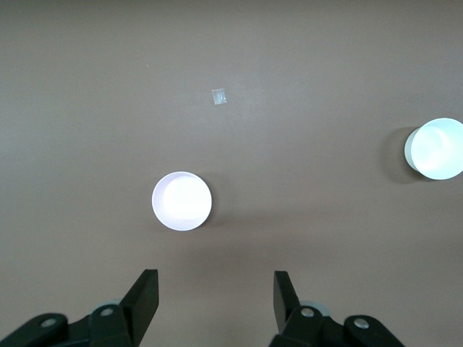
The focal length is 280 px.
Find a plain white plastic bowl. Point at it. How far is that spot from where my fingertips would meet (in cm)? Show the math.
Where the fingertips would meet: pixel (216, 282), depth ≈ 16.4 cm
Plain white plastic bowl: pixel (435, 144), depth ≈ 56.4 cm
Forward = object depth - fingertip depth = 56.4 - 16.4 = 40.0 cm
Right of the fingertips ≈ 41.9 cm
Down from the fingertips ≈ -12.7 cm
Total distance = sqrt(forward^2 + right^2 + down^2) = sqrt(40.0^2 + 41.9^2 + (-12.7)^2) = 59.3 cm
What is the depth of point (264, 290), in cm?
61.2
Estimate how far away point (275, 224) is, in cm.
59.8
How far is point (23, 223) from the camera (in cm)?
61.6
